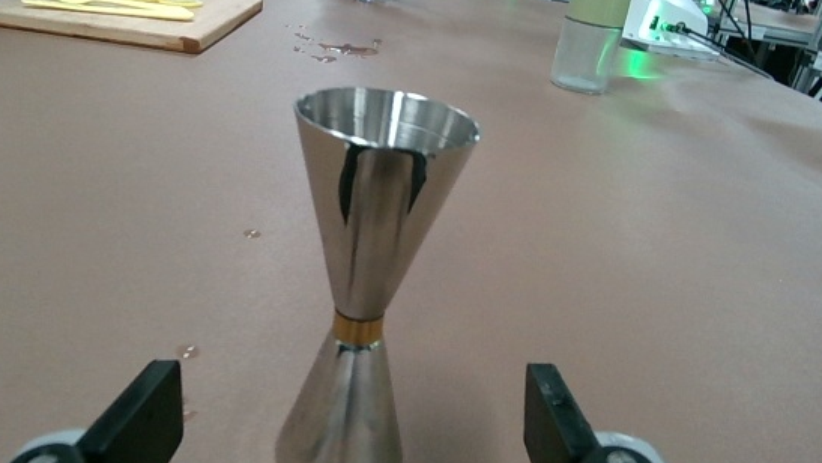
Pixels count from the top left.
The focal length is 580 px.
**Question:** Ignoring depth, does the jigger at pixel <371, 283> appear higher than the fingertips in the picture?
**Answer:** yes

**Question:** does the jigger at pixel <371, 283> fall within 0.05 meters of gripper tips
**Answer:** yes

